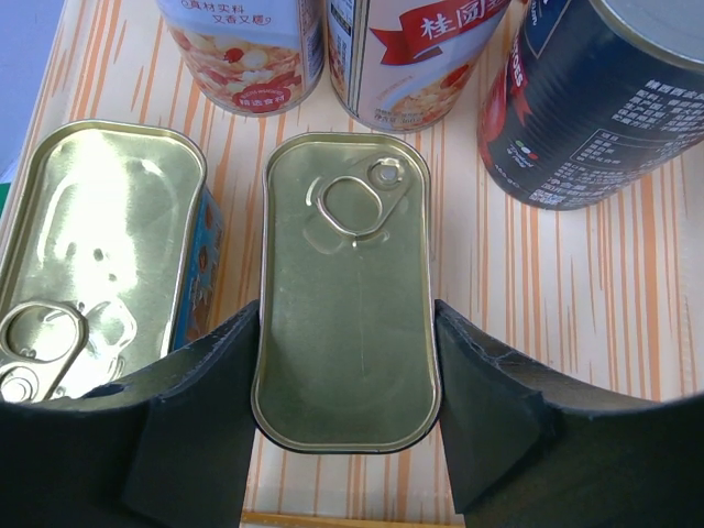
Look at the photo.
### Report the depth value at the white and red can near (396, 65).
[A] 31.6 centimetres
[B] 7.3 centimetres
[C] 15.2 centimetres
[C] 15.2 centimetres

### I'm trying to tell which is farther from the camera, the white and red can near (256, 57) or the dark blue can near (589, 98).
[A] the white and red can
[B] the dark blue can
[A] the white and red can

